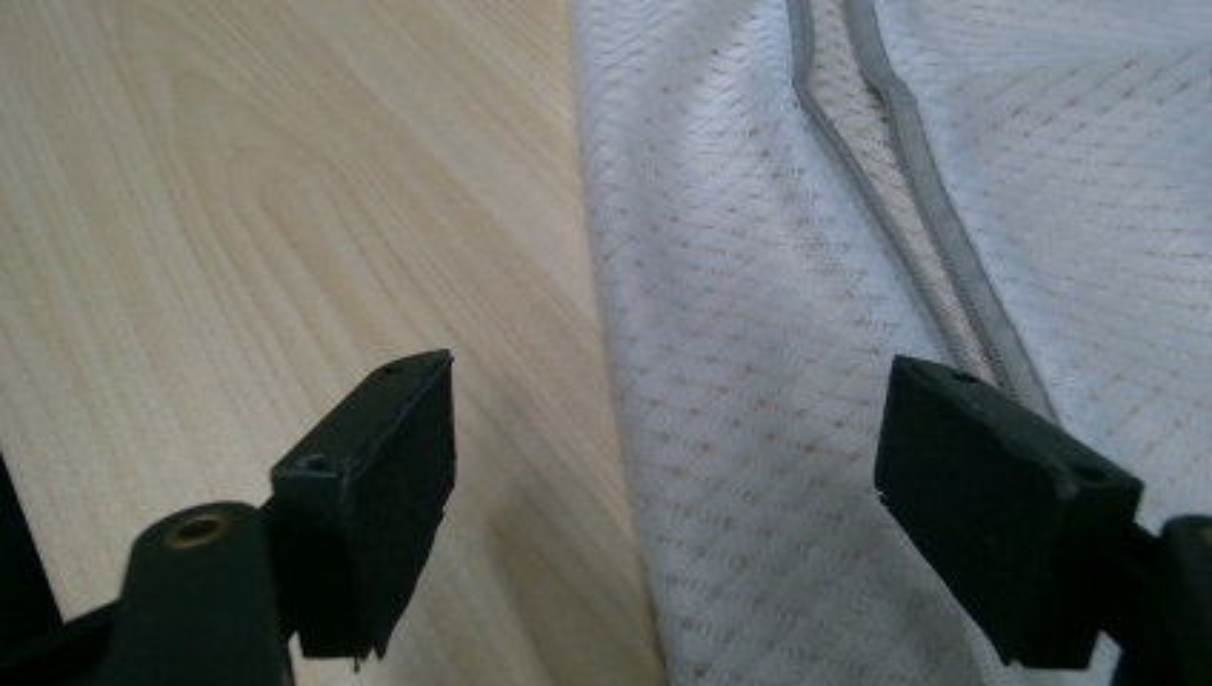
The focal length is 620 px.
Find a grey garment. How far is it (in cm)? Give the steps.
Location: (764, 310)
Opposite edges: (613, 362), (931, 322)
Span in pixels = √((931 - 613)² + (362 - 322)²) = 321 px
Physical span ≈ 6.5 cm
Distance = focal length × physical span / span in pixels = 620 × 6.5 / 321 = 12.6 cm
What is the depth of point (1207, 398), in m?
0.117
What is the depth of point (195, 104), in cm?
16.5
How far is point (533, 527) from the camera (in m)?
0.111
